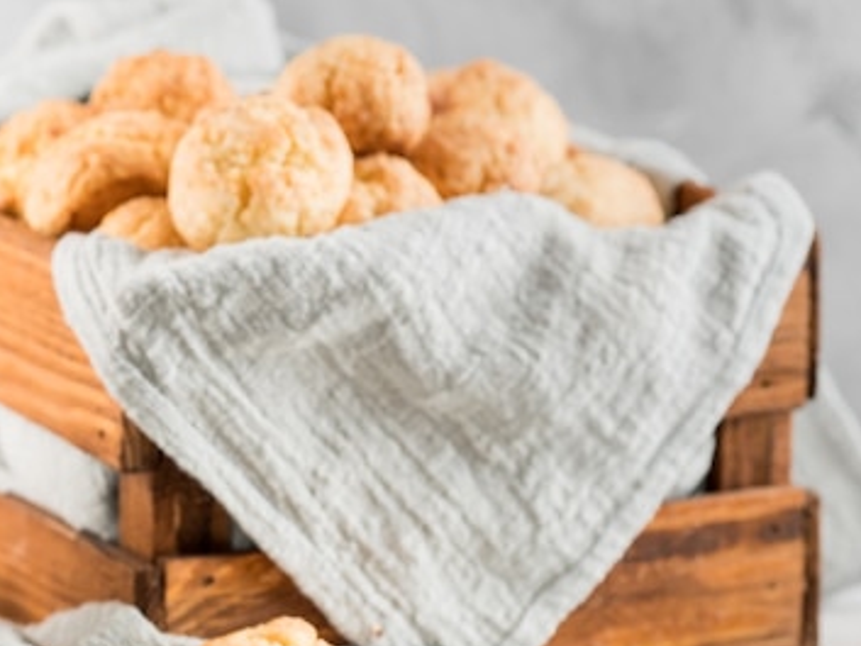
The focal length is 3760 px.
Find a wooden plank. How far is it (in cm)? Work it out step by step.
Pixel: (628, 615)
Edges: (164, 605), (813, 581)
Span in pixels = √((813 - 164)² + (605 - 581)²) = 649 px
Real span ≈ 15.9 cm
Distance from the camera = focal length · real span / span in pixels = 3760 · 15.9 / 649 = 92.1 cm
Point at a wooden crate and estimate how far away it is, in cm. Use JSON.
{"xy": [179, 527], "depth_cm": 87.1}
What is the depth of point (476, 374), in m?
0.877
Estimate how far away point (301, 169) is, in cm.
86.0
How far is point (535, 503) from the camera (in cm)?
88.8
